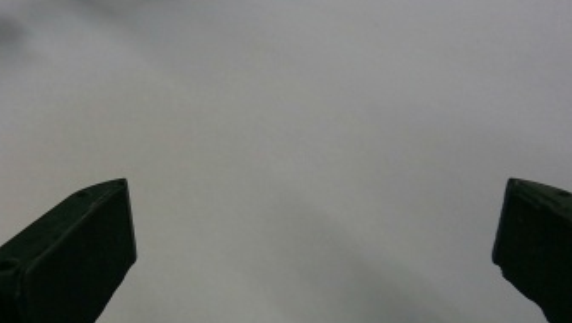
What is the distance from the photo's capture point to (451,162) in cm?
18.5

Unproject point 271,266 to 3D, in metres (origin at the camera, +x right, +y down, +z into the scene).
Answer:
(-0.006, 0.047, 0.165)

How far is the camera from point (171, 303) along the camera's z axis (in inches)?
6.32

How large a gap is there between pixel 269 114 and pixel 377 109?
0.06 m

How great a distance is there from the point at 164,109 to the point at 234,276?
13.0cm

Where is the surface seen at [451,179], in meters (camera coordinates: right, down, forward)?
(0.080, 0.009, 0.179)

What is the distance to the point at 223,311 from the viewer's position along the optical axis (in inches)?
6.10

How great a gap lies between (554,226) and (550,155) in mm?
129

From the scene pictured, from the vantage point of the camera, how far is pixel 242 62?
10.31 inches

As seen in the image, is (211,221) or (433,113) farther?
(433,113)

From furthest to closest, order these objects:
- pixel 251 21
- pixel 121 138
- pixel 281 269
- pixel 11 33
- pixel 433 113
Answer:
pixel 11 33 > pixel 251 21 > pixel 121 138 > pixel 433 113 > pixel 281 269

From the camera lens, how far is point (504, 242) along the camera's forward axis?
8.7 centimetres

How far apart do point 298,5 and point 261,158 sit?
0.16 meters

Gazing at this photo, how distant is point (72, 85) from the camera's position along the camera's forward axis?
0.910 ft

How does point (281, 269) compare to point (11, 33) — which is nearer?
point (281, 269)

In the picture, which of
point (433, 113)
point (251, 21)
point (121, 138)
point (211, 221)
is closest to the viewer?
point (211, 221)

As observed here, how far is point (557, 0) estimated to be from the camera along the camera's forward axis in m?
0.25

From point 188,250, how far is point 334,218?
7.1 cm

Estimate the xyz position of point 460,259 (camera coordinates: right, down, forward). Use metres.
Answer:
(0.073, 0.041, 0.155)

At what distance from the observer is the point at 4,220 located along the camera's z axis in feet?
0.67

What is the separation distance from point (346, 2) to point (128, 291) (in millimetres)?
250

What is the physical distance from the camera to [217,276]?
0.542 feet

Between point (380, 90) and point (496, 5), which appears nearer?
point (380, 90)
